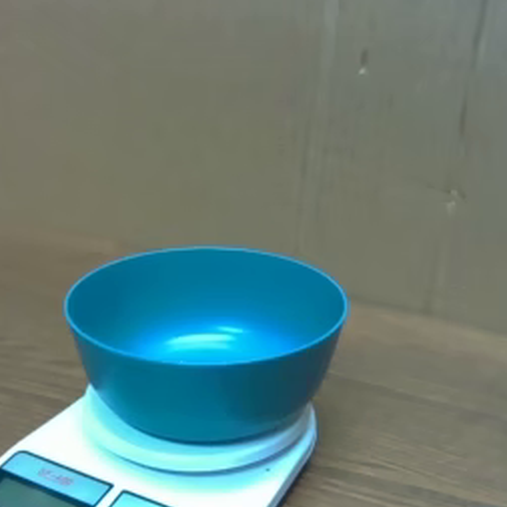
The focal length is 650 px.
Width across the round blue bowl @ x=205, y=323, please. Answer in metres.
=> 0.138 metres
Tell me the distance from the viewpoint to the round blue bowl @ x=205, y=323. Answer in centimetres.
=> 46.9 centimetres
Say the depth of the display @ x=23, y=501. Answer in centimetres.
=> 34.4 centimetres
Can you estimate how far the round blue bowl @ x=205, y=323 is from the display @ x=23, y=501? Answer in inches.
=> 7.0 inches
